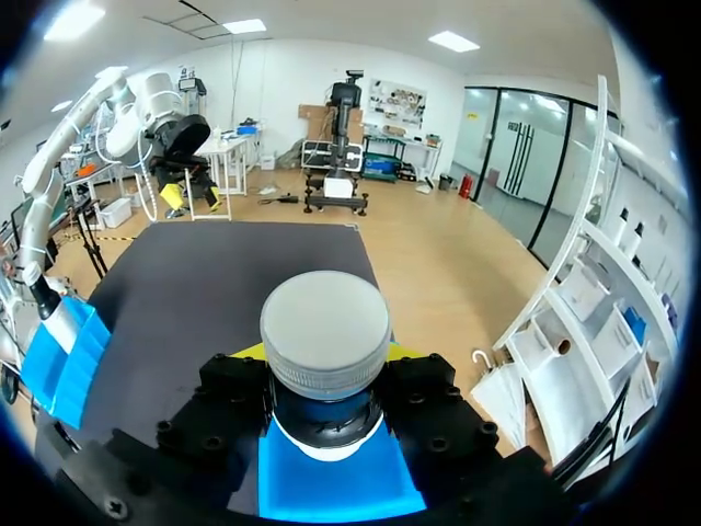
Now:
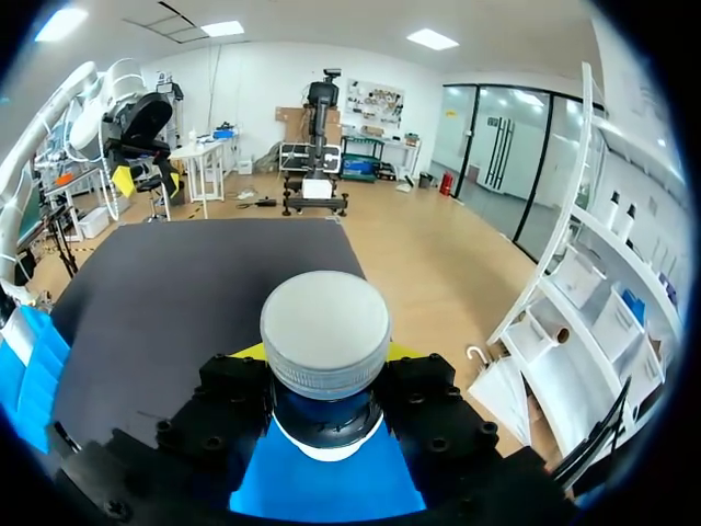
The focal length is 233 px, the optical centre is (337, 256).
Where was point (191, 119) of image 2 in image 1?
[214, 114]
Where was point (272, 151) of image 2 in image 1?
[294, 148]
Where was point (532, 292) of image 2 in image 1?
[539, 301]
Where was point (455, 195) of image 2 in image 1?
[474, 198]
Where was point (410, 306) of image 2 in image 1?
[422, 307]
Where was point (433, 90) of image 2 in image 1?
[455, 91]
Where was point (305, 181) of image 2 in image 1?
[326, 179]
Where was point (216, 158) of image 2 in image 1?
[239, 154]
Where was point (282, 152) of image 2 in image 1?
[304, 149]
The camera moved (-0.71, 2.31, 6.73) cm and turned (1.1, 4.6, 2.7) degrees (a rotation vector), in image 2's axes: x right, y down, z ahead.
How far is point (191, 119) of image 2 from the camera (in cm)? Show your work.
In image 1: (214, 114)
Lens distortion: too large to triangulate
Depth by eye ≈ 289.6 cm
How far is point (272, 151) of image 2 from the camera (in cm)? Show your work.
In image 1: (294, 148)
Lens distortion: too large to triangulate
Depth by eye ≈ 355.5 cm
